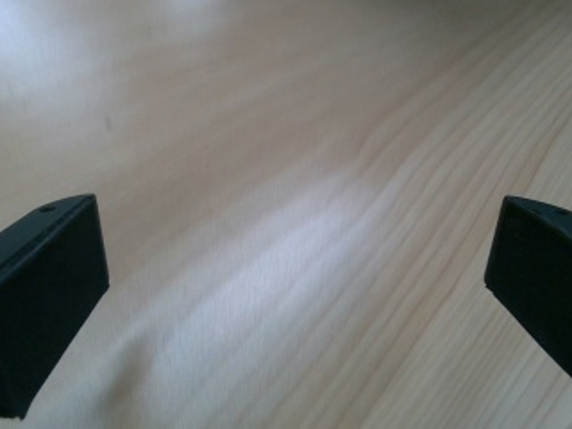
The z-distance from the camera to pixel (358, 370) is 12.9 cm.
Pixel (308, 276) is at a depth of 14.7 cm.
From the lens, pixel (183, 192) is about 16.0 cm away.
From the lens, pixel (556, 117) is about 24.2 cm away.
